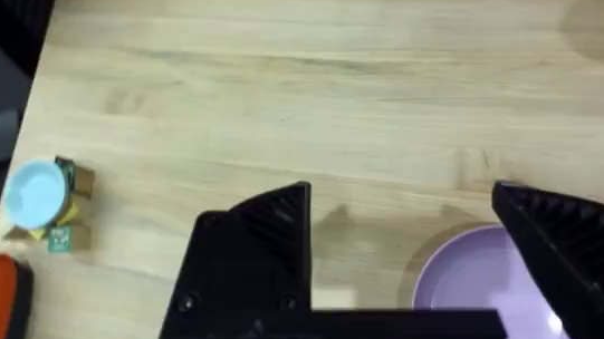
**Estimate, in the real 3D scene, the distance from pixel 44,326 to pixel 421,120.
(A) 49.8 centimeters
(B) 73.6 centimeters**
(A) 49.8 centimeters

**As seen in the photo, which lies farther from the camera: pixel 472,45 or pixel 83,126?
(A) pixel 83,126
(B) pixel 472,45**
(A) pixel 83,126

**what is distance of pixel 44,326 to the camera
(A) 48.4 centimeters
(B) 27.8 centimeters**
(A) 48.4 centimeters

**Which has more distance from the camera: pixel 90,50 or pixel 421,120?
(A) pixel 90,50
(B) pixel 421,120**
(A) pixel 90,50

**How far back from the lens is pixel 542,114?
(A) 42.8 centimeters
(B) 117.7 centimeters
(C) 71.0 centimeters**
(A) 42.8 centimeters

